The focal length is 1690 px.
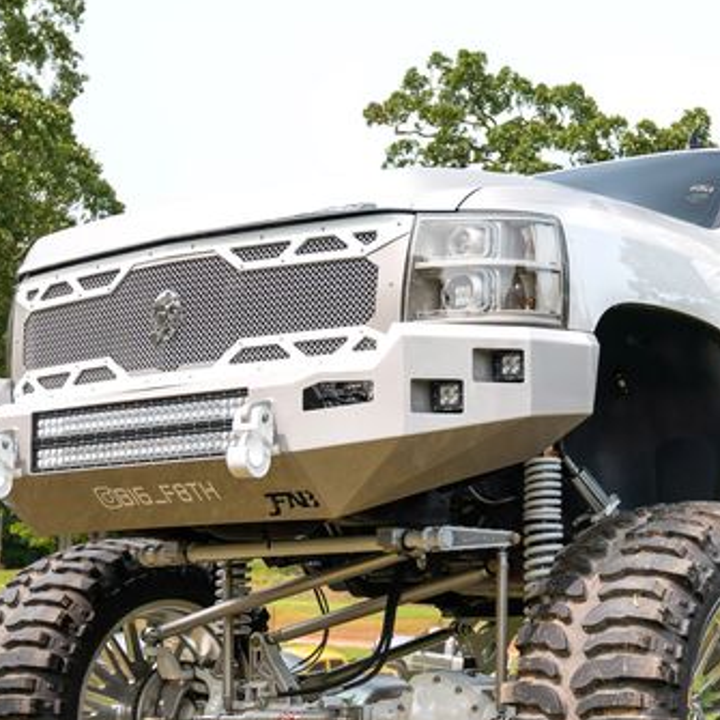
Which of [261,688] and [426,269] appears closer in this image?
[426,269]

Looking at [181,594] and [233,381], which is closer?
[233,381]

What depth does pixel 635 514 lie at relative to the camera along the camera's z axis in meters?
4.75

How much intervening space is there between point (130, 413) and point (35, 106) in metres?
20.0

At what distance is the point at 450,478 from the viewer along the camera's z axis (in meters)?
4.65

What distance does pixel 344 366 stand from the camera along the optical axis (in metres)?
4.56

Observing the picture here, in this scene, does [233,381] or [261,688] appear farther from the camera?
[261,688]

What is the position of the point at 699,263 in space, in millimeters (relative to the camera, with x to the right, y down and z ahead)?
(1080, -309, 5357)

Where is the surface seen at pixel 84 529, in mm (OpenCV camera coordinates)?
(-861, 533, 5337)

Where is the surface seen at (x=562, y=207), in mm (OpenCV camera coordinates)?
(581, -439, 4872)

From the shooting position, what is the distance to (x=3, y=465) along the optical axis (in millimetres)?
5277

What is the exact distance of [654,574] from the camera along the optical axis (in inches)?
175

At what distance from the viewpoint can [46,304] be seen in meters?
5.51

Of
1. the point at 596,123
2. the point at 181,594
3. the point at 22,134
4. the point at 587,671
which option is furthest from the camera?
the point at 596,123

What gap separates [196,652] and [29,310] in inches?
55.1

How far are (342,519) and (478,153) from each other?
34820 mm

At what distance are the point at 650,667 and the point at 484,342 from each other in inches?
37.7

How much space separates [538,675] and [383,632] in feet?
4.10

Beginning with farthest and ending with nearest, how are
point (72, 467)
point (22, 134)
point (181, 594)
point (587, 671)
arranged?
point (22, 134) > point (181, 594) > point (72, 467) > point (587, 671)

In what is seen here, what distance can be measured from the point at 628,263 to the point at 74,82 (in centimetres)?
2560

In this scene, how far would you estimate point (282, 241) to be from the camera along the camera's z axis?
490 centimetres

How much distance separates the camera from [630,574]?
175 inches

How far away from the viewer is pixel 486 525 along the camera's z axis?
17.5 ft
